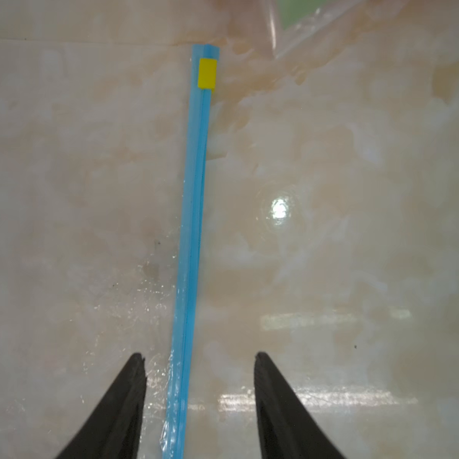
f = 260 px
What's the forward offset of the blue strip from the fingertips along the tool axis, in millimetres?

88 millimeters

Relative to the gripper's current aim, how far over and up or down is the blue strip, in millimetres?

Left by 0 millimeters, up by 82 millimeters

